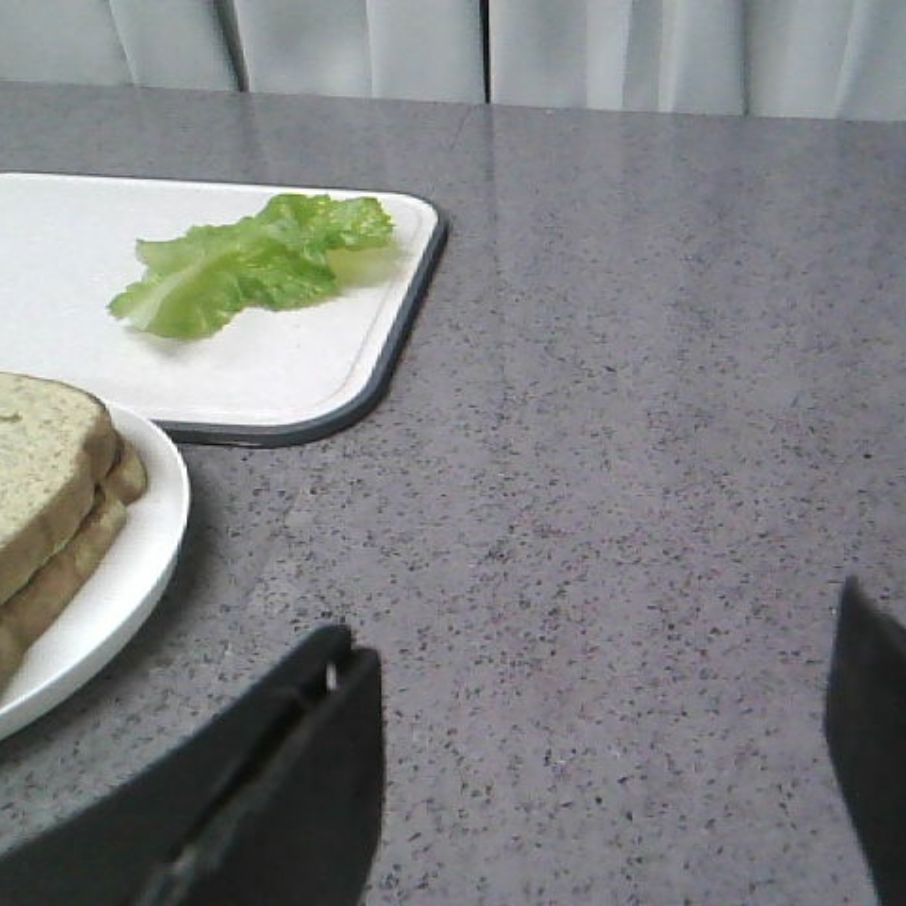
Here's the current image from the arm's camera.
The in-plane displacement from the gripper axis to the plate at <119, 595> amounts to 16 centimeters to the left and 10 centimeters down.
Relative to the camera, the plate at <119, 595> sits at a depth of 32 centimeters.
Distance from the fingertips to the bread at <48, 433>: 30 centimeters.
